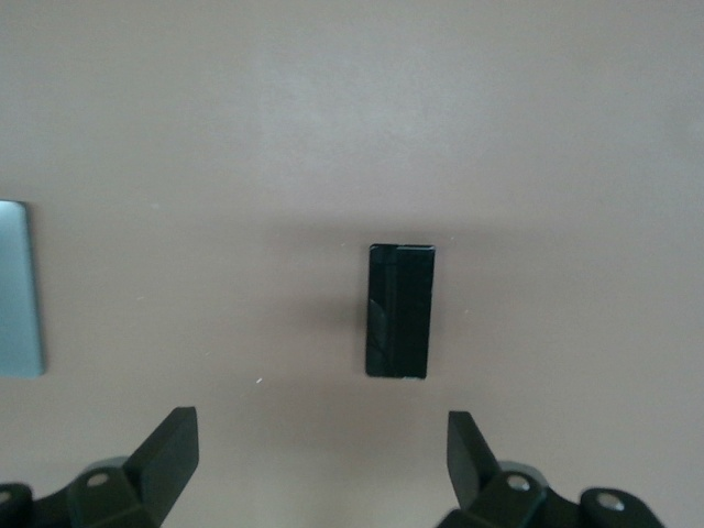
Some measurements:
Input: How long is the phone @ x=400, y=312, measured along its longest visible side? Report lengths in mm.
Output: approx. 153 millimeters
